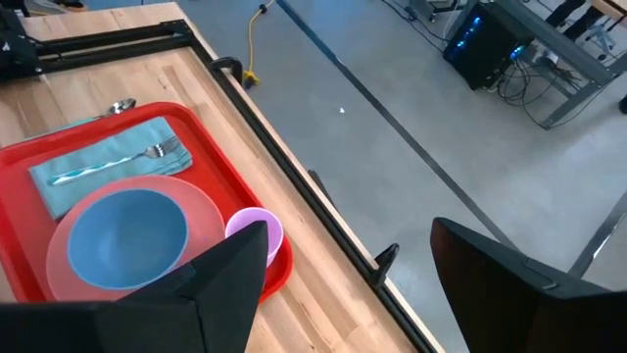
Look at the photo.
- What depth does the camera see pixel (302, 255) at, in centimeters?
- 57.0 centimeters
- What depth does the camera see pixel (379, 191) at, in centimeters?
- 178.1 centimeters
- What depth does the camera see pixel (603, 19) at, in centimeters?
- 305.7 centimeters
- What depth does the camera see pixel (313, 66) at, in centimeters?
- 226.0 centimeters
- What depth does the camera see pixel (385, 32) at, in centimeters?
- 276.6 centimeters
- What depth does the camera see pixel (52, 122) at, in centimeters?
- 58.5 centimeters
